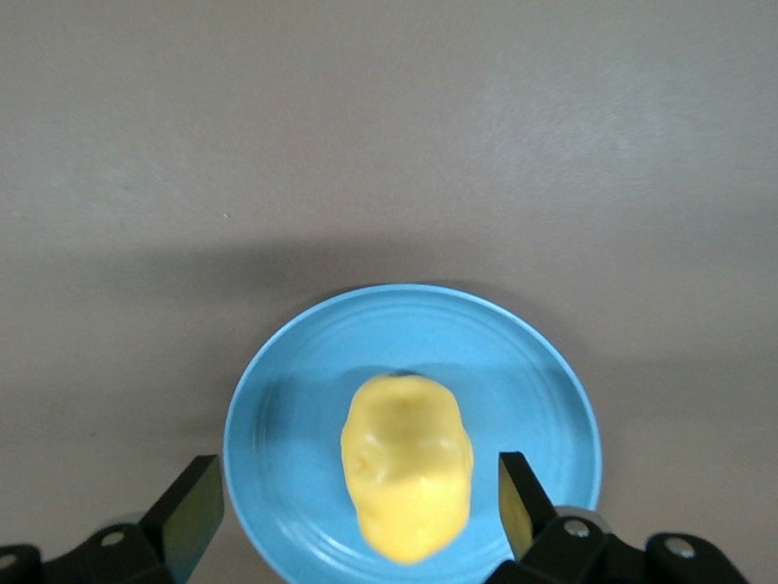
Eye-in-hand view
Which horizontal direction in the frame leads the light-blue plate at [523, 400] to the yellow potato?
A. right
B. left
B.
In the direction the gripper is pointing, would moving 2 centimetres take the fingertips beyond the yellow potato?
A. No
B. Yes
A.
